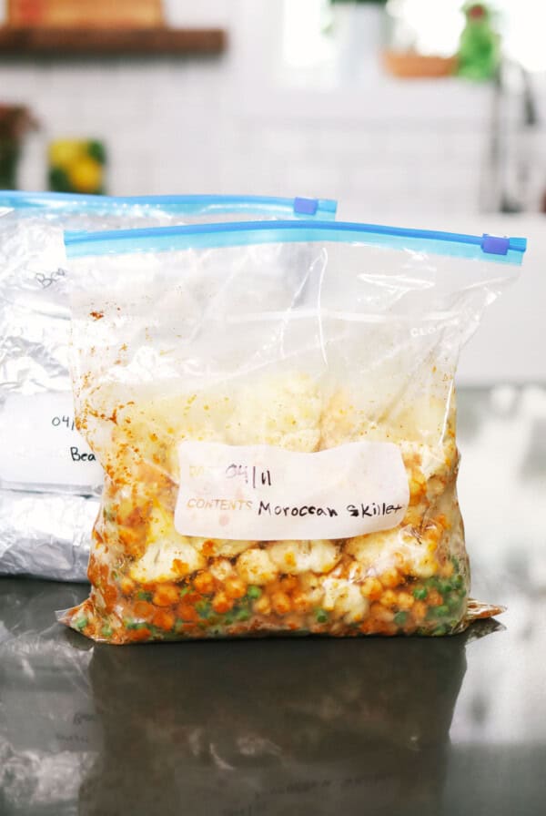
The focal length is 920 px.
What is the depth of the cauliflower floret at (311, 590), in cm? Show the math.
Edge pixels: (311, 573), (311, 606)
Real size ≈ 1.9 cm
Size in pixels = 606 − 573 = 33 px
Depth = focal length × real size ÷ size in pixels = 920 × 1.9 ÷ 33 = 53.0 cm
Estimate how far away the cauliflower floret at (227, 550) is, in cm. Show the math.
Edge pixels: (192, 544), (256, 547)
Real size ≈ 3.7 cm
Size in pixels = √((256 − 192)² + (547 − 544)²) = 64 px
Depth = focal length × real size ÷ size in pixels = 920 × 3.7 ÷ 64 = 53.2 cm
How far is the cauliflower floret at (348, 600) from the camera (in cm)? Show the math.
Edge pixels: (322, 601), (368, 601)
Real size ≈ 2.6 cm
Size in pixels = 368 − 322 = 46 px
Depth = focal length × real size ÷ size in pixels = 920 × 2.6 ÷ 46 = 52.0 cm
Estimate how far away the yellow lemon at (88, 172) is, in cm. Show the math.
Edge pixels: (67, 174), (105, 174)
Real size ≈ 12.3 cm
Size in pixels = 105 − 67 = 38 px
Depth = focal length × real size ÷ size in pixels = 920 × 12.3 ÷ 38 = 297.8 cm
